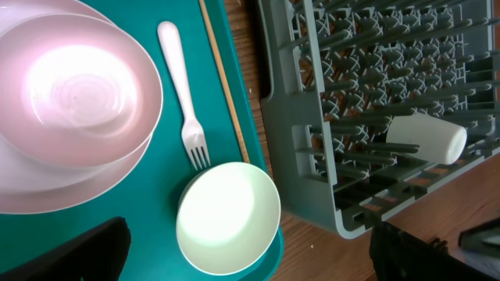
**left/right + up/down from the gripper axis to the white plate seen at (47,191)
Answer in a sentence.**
It's 18.4 centimetres left and 6.9 centimetres down in the gripper's frame.

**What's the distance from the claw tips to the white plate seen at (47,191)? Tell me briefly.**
22.7 centimetres.

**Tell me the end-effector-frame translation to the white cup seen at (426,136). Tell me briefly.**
Move 25.0 centimetres right, 7.9 centimetres down and 25.6 centimetres forward.

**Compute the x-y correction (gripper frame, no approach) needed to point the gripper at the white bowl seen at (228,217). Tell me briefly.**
It's 2.7 centimetres left and 14.8 centimetres down.

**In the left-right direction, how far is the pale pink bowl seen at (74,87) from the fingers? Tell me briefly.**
It's 16.4 centimetres left.

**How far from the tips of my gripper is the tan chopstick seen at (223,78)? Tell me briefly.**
roughly 23.2 centimetres

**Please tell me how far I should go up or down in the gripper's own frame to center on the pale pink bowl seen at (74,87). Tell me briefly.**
1.5 centimetres up in the wrist view.

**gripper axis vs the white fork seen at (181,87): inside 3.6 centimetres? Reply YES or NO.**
NO

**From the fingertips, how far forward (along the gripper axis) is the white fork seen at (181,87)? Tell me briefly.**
The white fork seen at (181,87) is 19.8 centimetres ahead.

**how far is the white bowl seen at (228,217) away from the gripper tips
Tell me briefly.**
Estimated at 22.5 centimetres.

